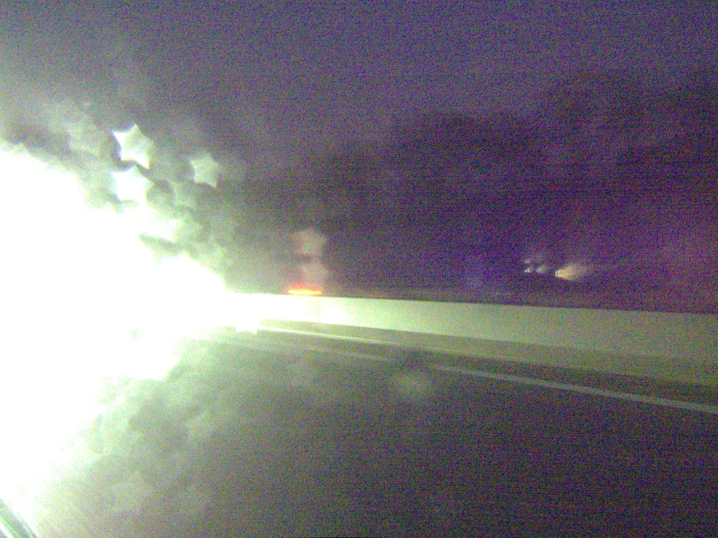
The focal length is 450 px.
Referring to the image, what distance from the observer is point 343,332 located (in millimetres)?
9859

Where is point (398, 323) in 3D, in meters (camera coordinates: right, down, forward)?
(0.79, 1.07, 9.08)

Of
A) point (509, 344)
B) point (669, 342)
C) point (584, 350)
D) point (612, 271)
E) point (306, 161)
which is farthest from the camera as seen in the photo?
point (612, 271)

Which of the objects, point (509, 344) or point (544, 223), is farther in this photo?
point (544, 223)

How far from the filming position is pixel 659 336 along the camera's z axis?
6330 millimetres

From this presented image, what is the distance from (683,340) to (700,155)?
36.1 meters

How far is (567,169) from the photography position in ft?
134

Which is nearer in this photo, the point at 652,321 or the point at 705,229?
the point at 652,321

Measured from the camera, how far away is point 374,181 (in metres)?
52.6

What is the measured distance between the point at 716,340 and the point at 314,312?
731 centimetres

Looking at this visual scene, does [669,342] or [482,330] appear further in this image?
[482,330]

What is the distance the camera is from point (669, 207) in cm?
3824

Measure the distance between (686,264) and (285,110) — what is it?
112ft

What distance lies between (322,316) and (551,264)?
28876 millimetres

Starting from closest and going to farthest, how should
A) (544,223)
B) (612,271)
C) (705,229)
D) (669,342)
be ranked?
(669,342)
(705,229)
(612,271)
(544,223)

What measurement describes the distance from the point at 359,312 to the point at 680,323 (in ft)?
18.2

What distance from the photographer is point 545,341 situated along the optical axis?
726 cm

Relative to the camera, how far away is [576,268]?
32.5 metres

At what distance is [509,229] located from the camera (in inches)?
1564

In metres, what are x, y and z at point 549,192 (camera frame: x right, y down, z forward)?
(13.95, -5.50, 33.61)

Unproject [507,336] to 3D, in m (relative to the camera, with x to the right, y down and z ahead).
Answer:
(2.49, 1.10, 7.65)

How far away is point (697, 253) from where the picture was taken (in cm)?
2901

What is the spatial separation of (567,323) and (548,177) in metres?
39.2
